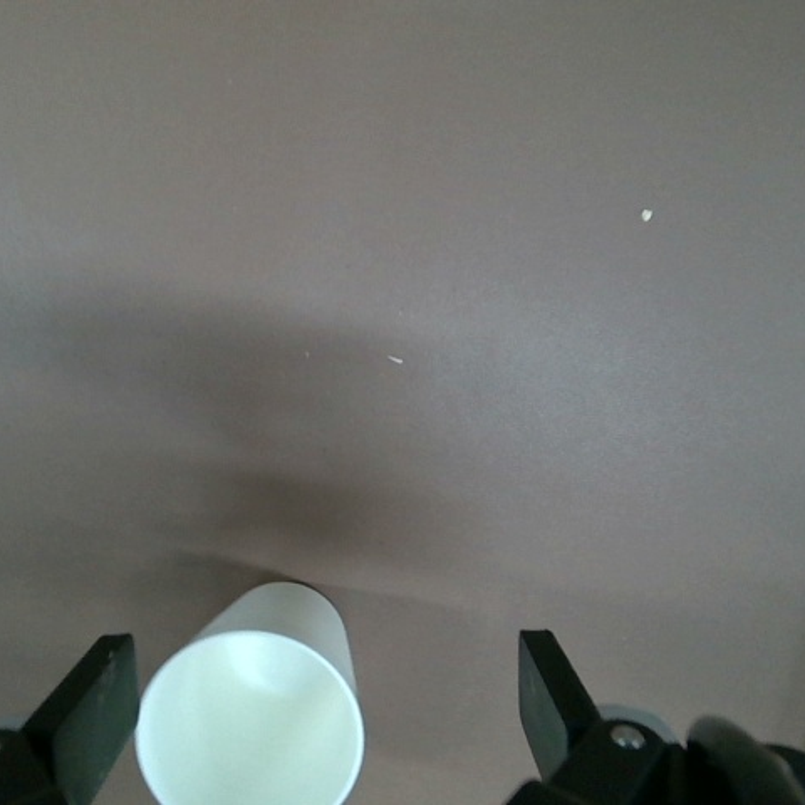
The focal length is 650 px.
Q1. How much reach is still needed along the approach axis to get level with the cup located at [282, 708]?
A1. 11.1 centimetres.

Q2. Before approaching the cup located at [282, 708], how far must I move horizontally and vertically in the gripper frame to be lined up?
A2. Left 2.6 centimetres and down 8.7 centimetres.

